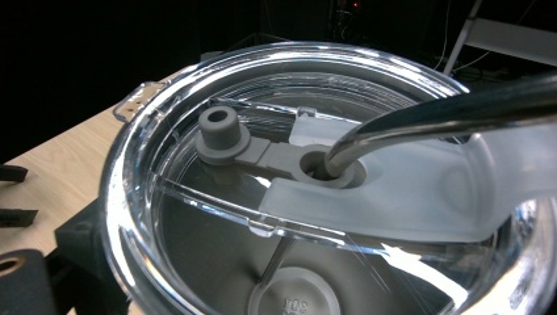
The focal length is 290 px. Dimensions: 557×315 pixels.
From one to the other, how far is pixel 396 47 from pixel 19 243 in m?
1.774

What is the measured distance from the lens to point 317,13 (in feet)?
5.220

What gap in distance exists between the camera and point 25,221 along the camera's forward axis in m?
0.366

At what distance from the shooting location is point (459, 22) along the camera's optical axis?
1.530 metres

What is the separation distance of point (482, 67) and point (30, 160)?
209.6 cm

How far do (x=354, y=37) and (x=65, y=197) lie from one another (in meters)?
1.764

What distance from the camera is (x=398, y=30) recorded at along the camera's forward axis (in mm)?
1561

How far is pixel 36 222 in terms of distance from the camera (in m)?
0.383

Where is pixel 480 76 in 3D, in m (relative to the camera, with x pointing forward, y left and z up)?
(1.667, -1.189, 0.474)

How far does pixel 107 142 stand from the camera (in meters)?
0.489

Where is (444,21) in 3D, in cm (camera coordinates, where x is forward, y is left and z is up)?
(155.0, -91.2, 74.2)

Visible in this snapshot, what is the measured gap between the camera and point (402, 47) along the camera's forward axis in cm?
159.8

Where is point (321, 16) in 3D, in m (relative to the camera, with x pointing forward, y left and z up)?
(1.604, -0.243, 0.795)

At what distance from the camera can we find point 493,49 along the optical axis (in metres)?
1.463

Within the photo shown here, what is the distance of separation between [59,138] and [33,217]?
18.0 centimetres

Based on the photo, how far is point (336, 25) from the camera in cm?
177.0

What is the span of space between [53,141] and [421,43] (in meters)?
1.649
